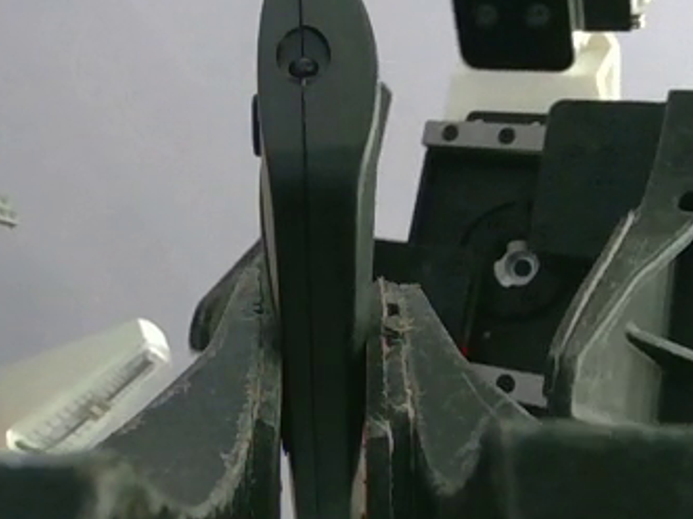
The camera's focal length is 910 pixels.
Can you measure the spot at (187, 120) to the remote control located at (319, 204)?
831 mm
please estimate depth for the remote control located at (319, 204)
100 mm
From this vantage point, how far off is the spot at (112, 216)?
913 mm
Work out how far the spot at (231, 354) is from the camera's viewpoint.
107 mm
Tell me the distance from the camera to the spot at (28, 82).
914 mm
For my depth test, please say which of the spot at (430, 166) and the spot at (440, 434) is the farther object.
the spot at (430, 166)
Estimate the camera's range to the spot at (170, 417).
89 mm
